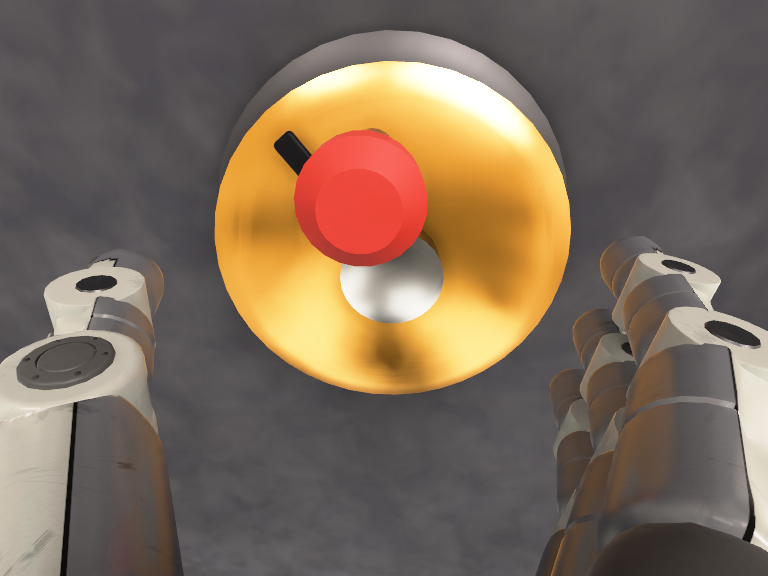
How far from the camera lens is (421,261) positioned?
0.552 feet

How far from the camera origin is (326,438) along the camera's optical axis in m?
0.31

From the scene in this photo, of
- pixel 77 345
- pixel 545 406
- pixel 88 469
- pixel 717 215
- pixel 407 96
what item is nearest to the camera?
pixel 88 469

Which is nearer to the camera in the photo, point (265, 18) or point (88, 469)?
point (88, 469)

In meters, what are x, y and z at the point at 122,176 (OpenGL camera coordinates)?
(-0.141, 0.060, -0.221)

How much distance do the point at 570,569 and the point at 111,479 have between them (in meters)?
0.08

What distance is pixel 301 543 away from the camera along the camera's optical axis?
0.37 m

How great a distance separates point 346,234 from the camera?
95 mm

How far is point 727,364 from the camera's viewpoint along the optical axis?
71mm

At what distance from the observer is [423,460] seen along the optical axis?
0.32 m

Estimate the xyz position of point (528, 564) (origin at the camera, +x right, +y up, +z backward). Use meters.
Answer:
(0.136, -0.260, -0.384)

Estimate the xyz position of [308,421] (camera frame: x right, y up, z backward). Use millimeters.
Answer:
(-56, -99, -302)

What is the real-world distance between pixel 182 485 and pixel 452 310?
0.944 ft

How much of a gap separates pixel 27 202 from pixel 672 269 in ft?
1.00

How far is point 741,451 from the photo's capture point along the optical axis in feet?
0.17

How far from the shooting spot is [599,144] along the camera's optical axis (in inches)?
8.27

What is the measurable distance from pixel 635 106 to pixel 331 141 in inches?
7.26

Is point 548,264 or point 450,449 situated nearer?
point 548,264

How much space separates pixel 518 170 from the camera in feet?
0.54

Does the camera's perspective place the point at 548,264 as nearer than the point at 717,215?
Yes

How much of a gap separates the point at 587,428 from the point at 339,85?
0.15 meters

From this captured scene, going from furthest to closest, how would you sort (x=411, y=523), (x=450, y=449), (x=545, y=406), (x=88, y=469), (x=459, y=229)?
(x=411, y=523) → (x=450, y=449) → (x=545, y=406) → (x=459, y=229) → (x=88, y=469)

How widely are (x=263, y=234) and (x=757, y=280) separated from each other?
0.936 feet
